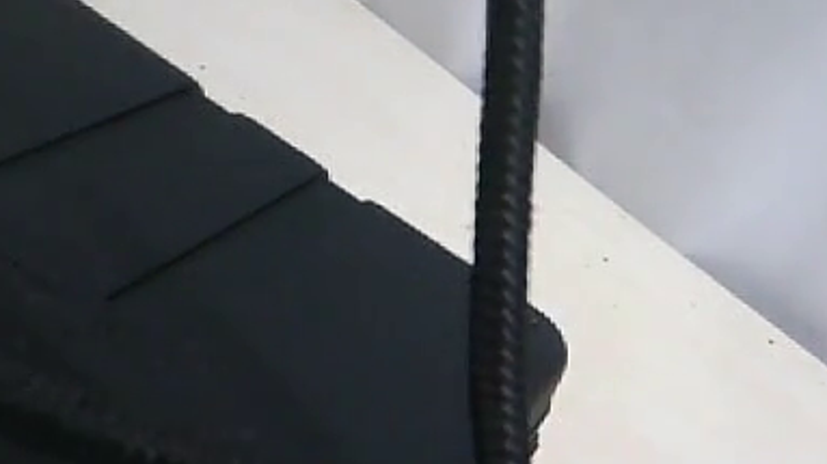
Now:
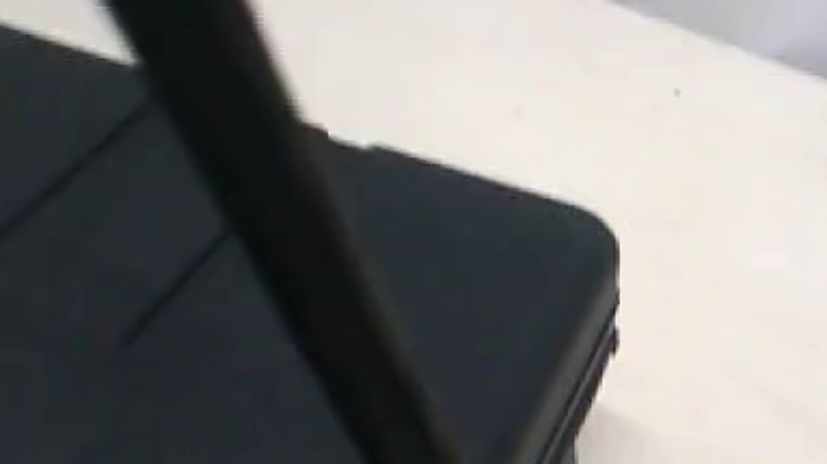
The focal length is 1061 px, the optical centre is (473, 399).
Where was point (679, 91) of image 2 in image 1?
[605, 256]
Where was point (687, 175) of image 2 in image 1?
[600, 328]
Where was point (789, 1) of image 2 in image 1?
[714, 212]
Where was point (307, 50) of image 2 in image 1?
[285, 107]
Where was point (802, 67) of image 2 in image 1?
[709, 271]
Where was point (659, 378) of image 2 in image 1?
out of view
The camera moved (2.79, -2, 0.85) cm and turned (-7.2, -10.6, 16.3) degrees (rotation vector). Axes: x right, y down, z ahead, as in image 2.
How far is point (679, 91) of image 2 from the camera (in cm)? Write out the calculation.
Same point in image 1: (605, 256)
Lens distortion: small
Corrected for the turn = (605, 256) rotated by (7.2, 10.6, -16.3) degrees = (746, 48)
Disparity in x = 746 - 679 = 67 px
Pixels from centre = 746 - 473 = 273 px
Depth = (focal length * move right - pixels from centre * move ahead) / disparity = (1061 * 2.79 - 273 * 0.85) / 67 = (2960.19 - 232.05) / 67 = 2728.14 / 67 = 40.7 cm
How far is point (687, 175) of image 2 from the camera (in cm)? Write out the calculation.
Same point in image 1: (600, 328)
Lens distortion: small
Corrected for the turn = (600, 328) rotated by (7.2, 10.6, -16.3) degrees = (761, 124)
Disparity in x = 761 - 687 = 74 px
Pixels from centre = 761 - 473 = 288 px
Depth = (focal length * move right - pixels from centre * move ahead) / disparity = (1061 * 2.79 - 288 * 0.85) / 74 = (2960.19 - 244.8) / 74 = 2715.39 / 74 = 36.7 cm
